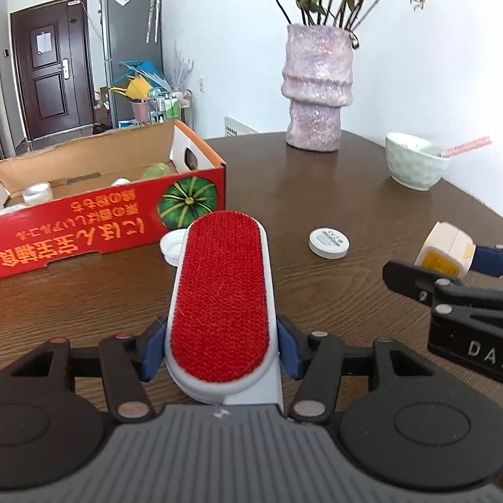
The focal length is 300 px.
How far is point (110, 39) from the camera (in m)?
2.155
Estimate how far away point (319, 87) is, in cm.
44.2
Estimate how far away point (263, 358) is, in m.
0.120
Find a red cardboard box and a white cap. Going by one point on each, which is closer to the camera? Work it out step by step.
Red cardboard box: pixel (91, 216), depth ≈ 25.2 cm
White cap: pixel (328, 243), depth ≈ 27.8 cm
Compare the depths: 25.2 < 27.8
Answer: red cardboard box
